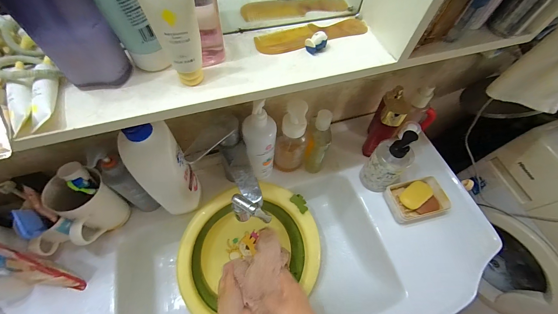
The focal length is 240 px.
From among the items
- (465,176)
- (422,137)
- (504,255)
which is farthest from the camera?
(504,255)

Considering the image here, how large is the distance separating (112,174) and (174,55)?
0.272 metres

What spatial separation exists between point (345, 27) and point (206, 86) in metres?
0.213

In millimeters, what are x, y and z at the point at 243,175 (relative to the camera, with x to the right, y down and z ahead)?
(-60, 32, 406)

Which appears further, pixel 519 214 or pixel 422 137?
pixel 519 214

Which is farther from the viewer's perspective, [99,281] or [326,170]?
[326,170]

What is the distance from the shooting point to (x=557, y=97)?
1.376ft

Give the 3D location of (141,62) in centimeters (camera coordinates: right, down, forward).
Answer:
(-15.2, -10.4, 26.5)

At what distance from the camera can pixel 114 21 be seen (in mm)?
219

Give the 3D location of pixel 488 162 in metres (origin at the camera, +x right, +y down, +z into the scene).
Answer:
(0.674, 0.018, 0.771)

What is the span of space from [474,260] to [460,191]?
0.485 ft

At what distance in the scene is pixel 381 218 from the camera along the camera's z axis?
526mm

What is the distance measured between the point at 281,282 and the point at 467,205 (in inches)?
18.10

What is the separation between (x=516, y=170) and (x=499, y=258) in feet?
1.411

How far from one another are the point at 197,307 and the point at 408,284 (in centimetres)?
40.2

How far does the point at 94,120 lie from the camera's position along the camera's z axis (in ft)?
0.785

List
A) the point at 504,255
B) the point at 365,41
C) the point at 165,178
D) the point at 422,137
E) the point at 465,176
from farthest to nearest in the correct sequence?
the point at 504,255
the point at 465,176
the point at 422,137
the point at 165,178
the point at 365,41

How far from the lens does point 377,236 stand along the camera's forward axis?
1.691ft

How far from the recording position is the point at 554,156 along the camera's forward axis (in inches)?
24.88

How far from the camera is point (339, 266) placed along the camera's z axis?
0.569m

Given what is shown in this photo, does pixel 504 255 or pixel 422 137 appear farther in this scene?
pixel 504 255

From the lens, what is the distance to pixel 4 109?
0.744ft

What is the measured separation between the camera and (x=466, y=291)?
459 mm
